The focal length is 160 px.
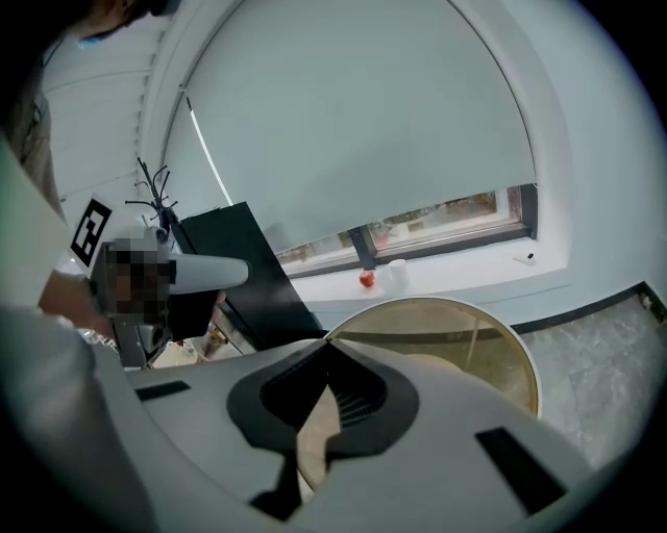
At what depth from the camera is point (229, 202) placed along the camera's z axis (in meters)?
1.098

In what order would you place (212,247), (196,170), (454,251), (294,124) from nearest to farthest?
(212,247) → (294,124) → (454,251) → (196,170)

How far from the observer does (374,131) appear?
52.2 cm

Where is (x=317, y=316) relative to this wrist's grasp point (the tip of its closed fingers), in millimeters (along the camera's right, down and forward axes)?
(-95, 305, 930)

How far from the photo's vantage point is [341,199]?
2.437 feet

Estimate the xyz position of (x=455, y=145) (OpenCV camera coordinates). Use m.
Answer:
(0.467, -0.451, 0.421)

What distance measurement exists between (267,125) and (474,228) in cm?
128.2

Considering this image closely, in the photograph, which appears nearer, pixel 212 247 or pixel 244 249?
pixel 212 247

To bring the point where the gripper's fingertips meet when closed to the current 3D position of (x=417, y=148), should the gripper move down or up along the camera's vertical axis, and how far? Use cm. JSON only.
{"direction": "up", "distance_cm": 50.7}

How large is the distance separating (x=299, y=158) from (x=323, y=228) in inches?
15.42

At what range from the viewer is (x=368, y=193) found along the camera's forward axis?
67.4 cm

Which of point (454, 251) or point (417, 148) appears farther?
point (454, 251)

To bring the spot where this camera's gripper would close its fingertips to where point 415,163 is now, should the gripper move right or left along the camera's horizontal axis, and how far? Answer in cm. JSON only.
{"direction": "right", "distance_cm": 33.8}

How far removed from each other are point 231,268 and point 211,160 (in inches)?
58.17

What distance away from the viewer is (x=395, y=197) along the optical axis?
2.074 ft

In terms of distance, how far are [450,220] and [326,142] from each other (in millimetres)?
808

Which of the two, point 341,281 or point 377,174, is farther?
point 341,281

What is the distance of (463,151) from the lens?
16.52 inches

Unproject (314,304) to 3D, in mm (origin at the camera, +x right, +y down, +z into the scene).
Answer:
(-111, 245, 938)

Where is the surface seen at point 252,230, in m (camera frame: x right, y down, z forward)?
(-0.408, -0.173, 0.752)

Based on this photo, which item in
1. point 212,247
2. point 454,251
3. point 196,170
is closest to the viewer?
point 212,247

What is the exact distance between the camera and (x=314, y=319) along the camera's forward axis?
1.040 m

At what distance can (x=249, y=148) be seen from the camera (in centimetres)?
77.5

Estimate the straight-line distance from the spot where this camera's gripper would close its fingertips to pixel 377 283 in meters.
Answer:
0.661

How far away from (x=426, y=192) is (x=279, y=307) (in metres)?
0.901

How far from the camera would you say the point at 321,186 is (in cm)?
74.8

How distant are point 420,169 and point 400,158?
9.0 centimetres
